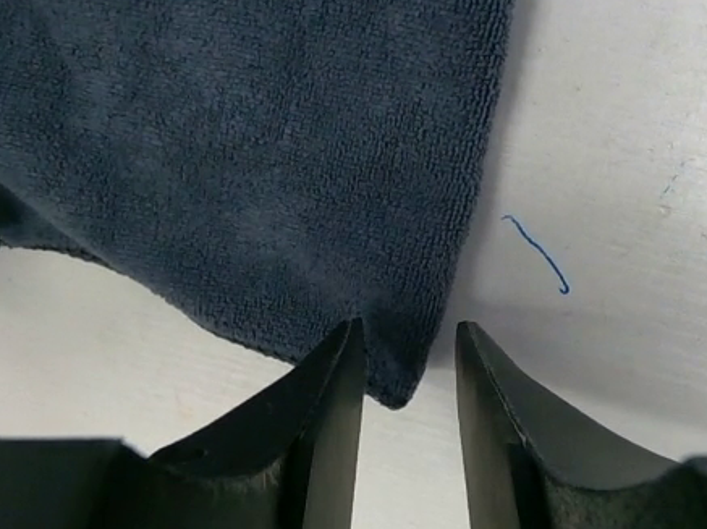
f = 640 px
Query: Align with the dark slate-blue towel at [209, 80]: left or right?
Result: Left
Query: Measured only along the gripper's pointing direction, how far away from the fingertips is the dark slate-blue towel at [209, 80]? (Unit: mm) No need to be exact. Write numbers in words.
Result: Forty-eight millimetres
